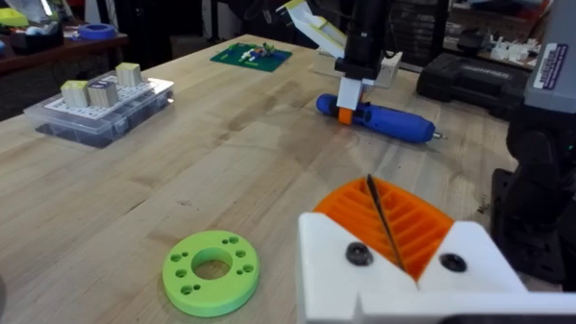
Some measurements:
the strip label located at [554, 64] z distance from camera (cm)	33.1
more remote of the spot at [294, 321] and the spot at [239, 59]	spot at [239, 59]
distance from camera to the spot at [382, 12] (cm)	50.7
